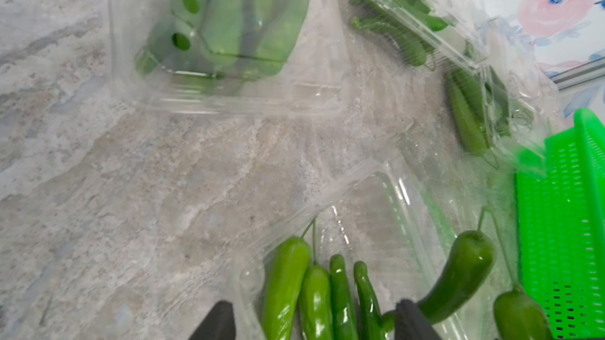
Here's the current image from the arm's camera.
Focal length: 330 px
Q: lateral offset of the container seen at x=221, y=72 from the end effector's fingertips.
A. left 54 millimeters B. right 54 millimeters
A.
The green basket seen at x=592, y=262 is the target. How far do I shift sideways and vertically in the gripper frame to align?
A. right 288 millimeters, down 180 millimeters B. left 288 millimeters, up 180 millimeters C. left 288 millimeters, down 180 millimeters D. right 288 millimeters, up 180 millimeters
A.
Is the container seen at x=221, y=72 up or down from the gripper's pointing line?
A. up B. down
A.
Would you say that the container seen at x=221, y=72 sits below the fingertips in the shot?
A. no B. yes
A.
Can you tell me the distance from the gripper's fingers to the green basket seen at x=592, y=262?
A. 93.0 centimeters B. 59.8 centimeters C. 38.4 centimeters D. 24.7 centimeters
C.
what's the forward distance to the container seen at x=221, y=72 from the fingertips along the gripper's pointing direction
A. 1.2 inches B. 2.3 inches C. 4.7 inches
C.
